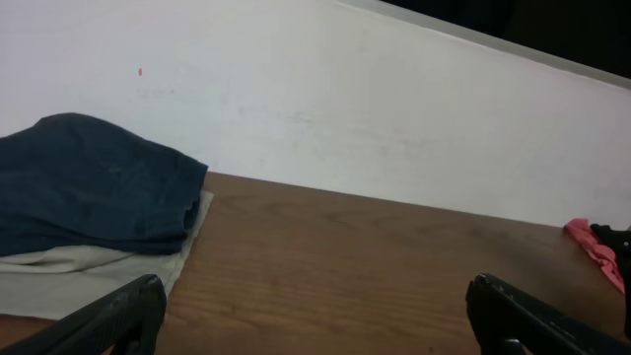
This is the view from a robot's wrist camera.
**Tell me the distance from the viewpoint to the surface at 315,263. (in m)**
Approx. 0.477 m

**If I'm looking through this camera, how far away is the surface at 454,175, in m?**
Approx. 0.696 m

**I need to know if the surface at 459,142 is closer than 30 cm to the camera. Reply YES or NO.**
NO

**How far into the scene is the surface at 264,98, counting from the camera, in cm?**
Approx. 58.0 cm

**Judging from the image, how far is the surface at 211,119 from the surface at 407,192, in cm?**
Approx. 43.4 cm

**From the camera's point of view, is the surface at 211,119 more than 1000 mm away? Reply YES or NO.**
NO

